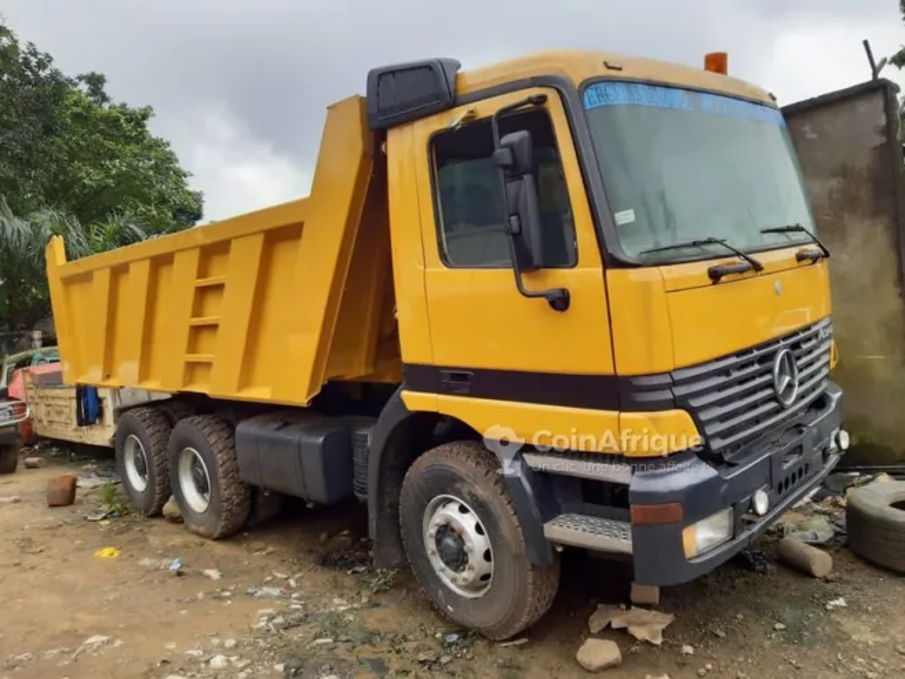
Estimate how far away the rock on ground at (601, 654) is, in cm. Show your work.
Edge pixels: (575, 656), (621, 656)
Actual span: about 20.5 cm
Span in pixels = 621 - 575 = 46 px
Focal length: about 740 px
Depth = focal length * actual span / span in pixels = 740 * 20.5 / 46 = 329.8 cm
